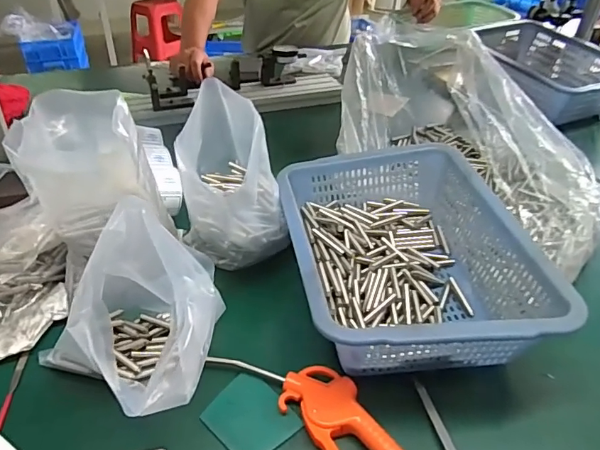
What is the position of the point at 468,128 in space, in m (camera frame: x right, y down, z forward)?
(0.292, -0.169, 0.855)

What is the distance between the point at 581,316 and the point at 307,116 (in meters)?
0.72

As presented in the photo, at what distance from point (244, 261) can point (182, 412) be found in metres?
0.18

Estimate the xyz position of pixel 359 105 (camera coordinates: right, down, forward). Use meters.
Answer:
(0.095, -0.193, 0.780)

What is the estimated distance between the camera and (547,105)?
36.03 inches

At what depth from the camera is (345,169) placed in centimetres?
63.8

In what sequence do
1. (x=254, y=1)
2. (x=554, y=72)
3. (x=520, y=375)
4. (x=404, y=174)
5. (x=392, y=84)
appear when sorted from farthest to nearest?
(x=254, y=1) > (x=554, y=72) > (x=392, y=84) > (x=404, y=174) > (x=520, y=375)

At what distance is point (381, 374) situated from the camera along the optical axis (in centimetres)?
45.6

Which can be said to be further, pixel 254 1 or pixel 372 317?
pixel 254 1

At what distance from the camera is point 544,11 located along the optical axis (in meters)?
1.20

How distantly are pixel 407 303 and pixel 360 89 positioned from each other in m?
0.40

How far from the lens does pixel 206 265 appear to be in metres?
0.38

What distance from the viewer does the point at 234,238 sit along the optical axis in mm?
522

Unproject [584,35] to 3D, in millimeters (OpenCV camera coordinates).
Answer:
(653, -437, 1152)

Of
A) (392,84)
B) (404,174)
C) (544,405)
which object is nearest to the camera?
(544,405)

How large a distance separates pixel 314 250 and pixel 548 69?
3.167 feet

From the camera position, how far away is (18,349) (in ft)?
1.52

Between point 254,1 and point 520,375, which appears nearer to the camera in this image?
point 520,375

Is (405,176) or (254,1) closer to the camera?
(405,176)

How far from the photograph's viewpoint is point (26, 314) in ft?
1.64

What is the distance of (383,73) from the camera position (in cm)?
90.4

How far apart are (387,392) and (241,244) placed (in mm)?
212

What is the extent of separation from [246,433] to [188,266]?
6.10 inches
